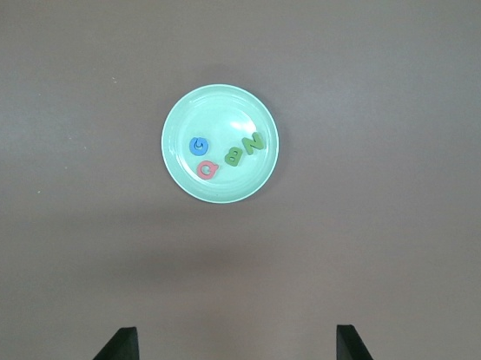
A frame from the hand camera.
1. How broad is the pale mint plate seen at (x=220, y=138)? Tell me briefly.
For the pale mint plate seen at (x=220, y=138), the width is 19.7cm.
